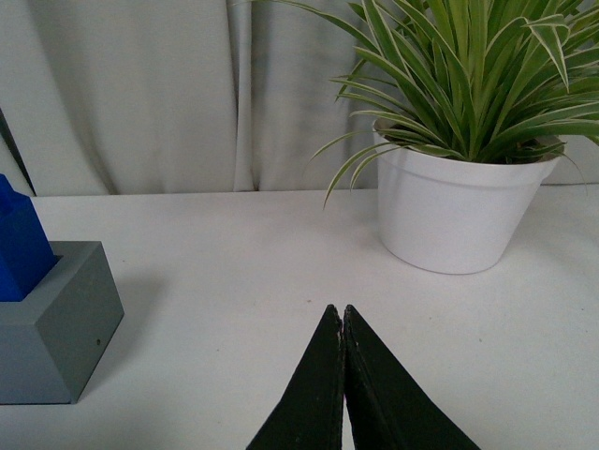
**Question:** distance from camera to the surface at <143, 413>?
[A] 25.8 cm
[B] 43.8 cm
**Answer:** A

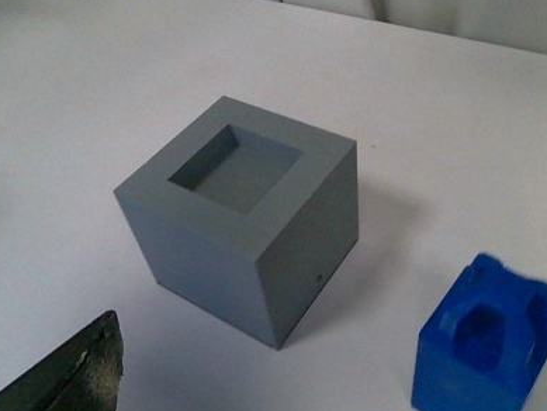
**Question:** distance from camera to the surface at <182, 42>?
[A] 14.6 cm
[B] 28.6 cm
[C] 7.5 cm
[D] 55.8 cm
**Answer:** D

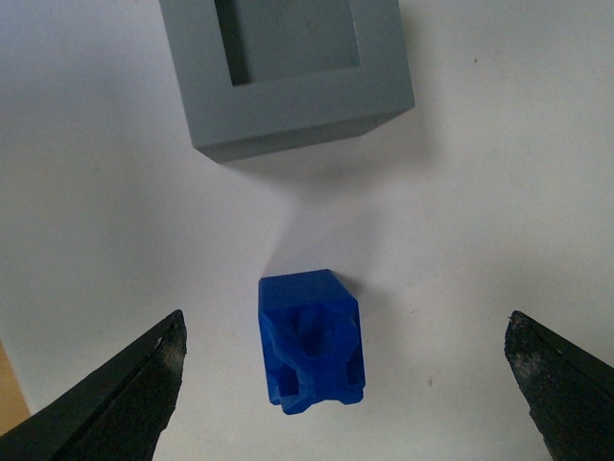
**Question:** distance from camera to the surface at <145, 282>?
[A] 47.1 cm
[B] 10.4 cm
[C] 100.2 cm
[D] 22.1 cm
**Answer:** D

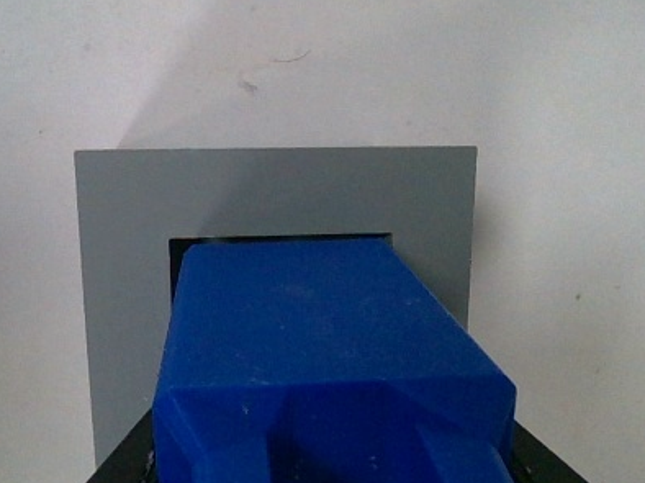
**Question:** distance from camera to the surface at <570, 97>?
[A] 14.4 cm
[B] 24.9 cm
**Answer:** B

